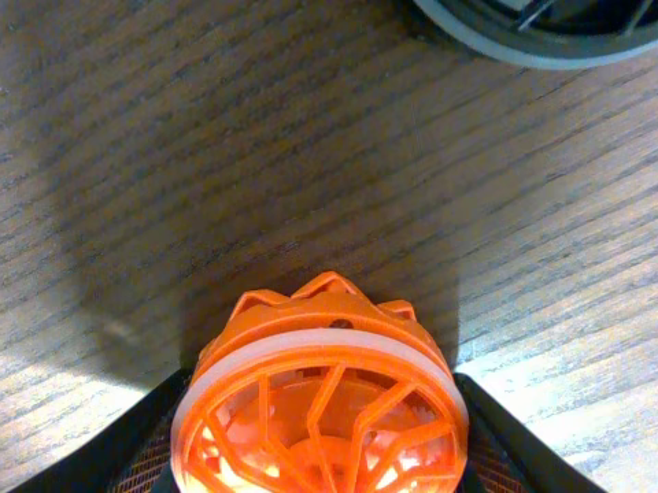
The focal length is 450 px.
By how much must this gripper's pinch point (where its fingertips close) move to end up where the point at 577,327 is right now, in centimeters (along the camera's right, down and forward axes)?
(5.6, -1.7, 0.1)

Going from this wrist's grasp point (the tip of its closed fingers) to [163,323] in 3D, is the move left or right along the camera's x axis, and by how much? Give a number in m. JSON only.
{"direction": "left", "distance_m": 0.031}

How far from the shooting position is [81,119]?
0.072 m

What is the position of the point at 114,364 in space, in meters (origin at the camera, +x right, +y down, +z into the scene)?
(-0.045, 0.025, 0.093)

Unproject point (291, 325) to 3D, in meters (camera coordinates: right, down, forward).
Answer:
(-0.006, 0.013, 0.075)

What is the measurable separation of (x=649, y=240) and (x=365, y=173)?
5.9 centimetres

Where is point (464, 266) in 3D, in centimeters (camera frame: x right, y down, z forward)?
(2.7, 0.4, 8.8)

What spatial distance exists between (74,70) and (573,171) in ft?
0.285

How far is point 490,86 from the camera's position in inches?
2.92

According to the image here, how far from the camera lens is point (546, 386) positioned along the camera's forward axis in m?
0.103

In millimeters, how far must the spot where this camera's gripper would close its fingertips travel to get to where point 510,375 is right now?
44

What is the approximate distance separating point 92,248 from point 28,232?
12 millimetres

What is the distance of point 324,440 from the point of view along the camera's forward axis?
0.233 feet

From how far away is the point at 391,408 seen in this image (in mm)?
73

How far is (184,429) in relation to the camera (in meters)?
0.071

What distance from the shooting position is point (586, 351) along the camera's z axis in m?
0.099

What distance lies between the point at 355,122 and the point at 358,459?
0.055 m

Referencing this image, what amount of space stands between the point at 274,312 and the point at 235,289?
0.013m

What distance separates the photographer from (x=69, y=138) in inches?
2.88

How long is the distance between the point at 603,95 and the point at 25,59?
95 mm

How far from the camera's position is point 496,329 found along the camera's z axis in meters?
0.095
